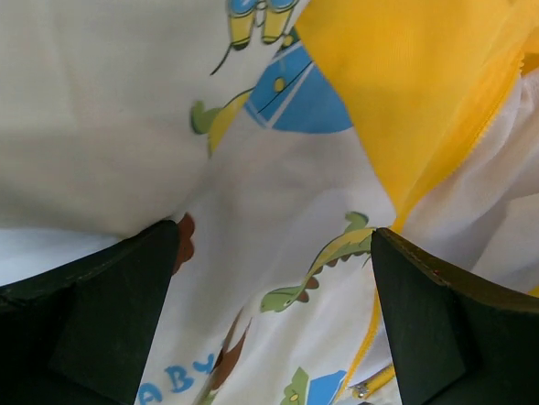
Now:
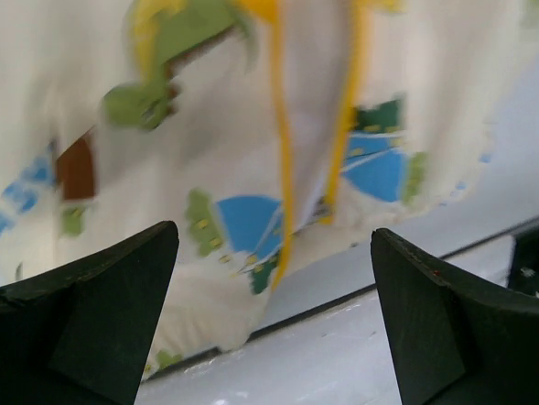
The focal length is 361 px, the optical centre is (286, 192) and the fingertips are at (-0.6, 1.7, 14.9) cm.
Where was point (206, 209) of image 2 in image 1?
[304, 386]
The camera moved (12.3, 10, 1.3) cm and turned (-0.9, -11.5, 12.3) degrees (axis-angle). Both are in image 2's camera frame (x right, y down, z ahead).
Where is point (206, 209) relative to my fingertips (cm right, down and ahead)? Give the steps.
Same point in image 1: (304, 386)
Lens distortion: small
With the camera's turn undone = (304, 386) rotated by (0.9, 11.5, -12.3) degrees = (420, 370)
Disparity in x = 420 - 206 = 214 px
Pixels from centre = 420 - 286 = 134 px
Depth = (focal length * move right - pixels from centre * move ahead) / disparity = (361 * 12.3 - 134 * 1.3) / 214 = (4440.3 - 174.2) / 214 = 4266.1 / 214 = 19.9 cm
Right of the camera = (x - centre x) * depth / focal length = (206 - 286) * 19.9 / 361 = -4.4 cm
Down from the camera = (y - centre y) * depth / focal length = (209 - 192) * 19.9 / 361 = 0.9 cm
Offset = (right, down, depth) - fingertips = (-4.4, 0.9, 19.9) - (-0.6, 1.7, 14.9) = (-3.8, -0.8, 5.0) cm
Between the fingers? no
